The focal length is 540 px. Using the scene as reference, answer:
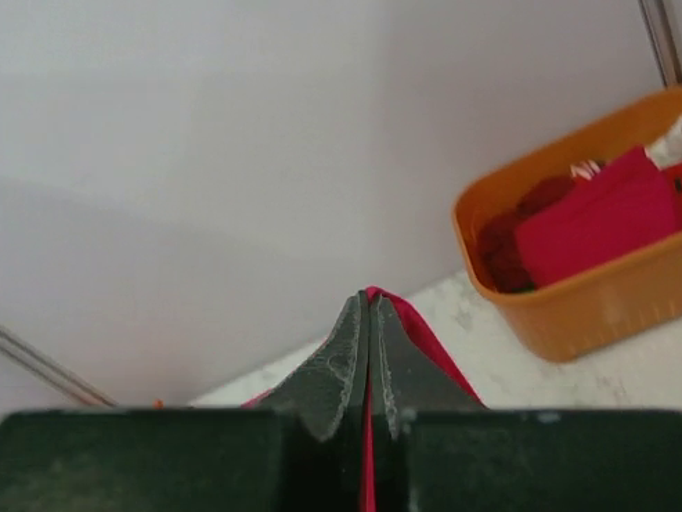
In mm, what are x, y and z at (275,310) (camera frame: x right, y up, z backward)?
(-119, -100, -1016)

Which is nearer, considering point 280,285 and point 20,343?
point 280,285

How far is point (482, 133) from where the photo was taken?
2.596 feet

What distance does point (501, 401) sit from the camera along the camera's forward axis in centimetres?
72.9

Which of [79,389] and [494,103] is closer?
[494,103]

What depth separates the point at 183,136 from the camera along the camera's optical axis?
80.1 cm

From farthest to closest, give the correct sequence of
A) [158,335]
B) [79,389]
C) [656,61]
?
1. [79,389]
2. [158,335]
3. [656,61]

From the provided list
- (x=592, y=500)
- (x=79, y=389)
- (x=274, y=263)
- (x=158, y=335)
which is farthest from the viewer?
(x=79, y=389)

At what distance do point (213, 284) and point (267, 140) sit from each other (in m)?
0.305

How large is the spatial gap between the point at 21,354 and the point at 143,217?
414 millimetres

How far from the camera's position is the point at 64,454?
3.4 centimetres

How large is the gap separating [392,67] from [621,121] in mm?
344

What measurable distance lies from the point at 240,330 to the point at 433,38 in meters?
0.635

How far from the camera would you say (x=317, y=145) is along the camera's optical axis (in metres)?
0.808

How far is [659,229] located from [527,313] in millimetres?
187

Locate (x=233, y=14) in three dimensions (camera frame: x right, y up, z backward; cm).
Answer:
(-13.9, 31.2, -69.3)

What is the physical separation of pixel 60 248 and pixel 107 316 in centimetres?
16.1

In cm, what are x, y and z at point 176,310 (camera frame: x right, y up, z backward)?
(-30.1, -9.9, -101.9)

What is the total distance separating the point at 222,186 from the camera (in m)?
0.853

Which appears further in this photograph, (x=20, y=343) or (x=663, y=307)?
(x=20, y=343)

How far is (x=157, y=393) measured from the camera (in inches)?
45.86

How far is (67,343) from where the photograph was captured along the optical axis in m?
1.073

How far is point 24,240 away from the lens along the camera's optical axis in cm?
92.0
